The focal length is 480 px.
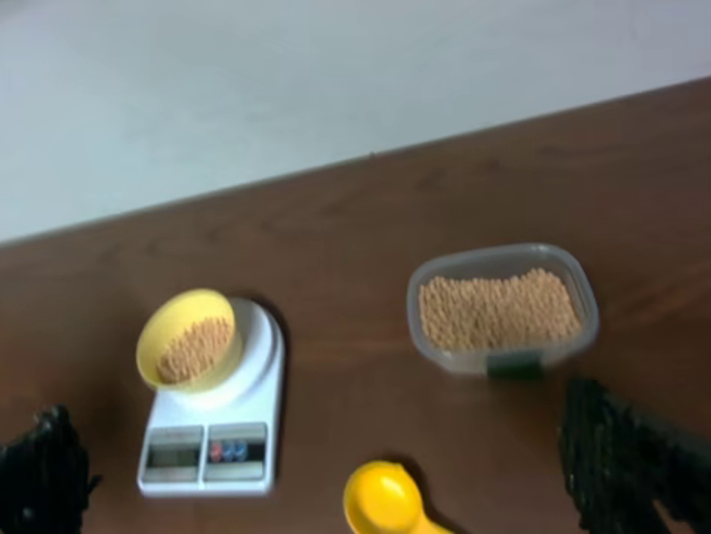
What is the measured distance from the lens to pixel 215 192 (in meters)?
0.80

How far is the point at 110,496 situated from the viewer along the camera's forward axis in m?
0.50

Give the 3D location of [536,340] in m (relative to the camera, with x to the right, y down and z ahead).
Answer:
(0.161, 0.066, 0.451)

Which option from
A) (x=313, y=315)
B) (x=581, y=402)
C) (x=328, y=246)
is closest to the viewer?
(x=581, y=402)

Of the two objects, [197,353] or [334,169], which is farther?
[334,169]

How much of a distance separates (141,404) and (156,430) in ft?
0.22

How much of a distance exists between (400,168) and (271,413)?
0.40m

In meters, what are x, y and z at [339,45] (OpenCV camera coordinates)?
(-0.021, -0.285, 0.616)

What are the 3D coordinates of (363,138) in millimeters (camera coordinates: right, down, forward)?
(10, -192, 725)

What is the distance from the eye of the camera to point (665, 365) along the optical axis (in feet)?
1.52

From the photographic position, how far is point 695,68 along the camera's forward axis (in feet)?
2.19

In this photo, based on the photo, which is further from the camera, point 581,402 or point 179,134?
point 179,134

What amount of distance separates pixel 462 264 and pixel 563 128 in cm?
31.7

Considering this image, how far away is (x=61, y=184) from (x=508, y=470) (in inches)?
30.98

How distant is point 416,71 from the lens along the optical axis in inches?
25.53

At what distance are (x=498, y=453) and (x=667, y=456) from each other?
410 mm

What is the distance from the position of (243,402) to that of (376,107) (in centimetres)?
43.8

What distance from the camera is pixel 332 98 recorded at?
673 millimetres

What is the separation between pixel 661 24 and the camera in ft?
2.03

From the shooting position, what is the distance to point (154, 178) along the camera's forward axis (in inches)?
30.31

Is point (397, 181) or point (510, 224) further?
point (397, 181)

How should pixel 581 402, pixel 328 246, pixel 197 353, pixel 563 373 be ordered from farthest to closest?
pixel 328 246, pixel 197 353, pixel 563 373, pixel 581 402

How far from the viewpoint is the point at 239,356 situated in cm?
51.5
